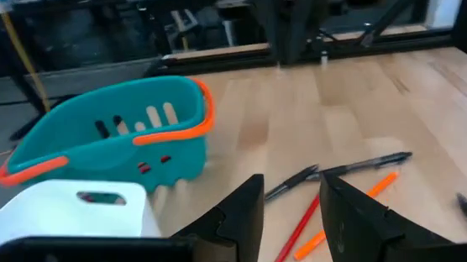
- the pencils at [296, 231] forward offset from the jaw tips along the gripper's axis: 5.4 in.
- in-plane offset from the gripper axis to the pencils at [296, 231]: Right: 0.7 in and down: 5.3 in.
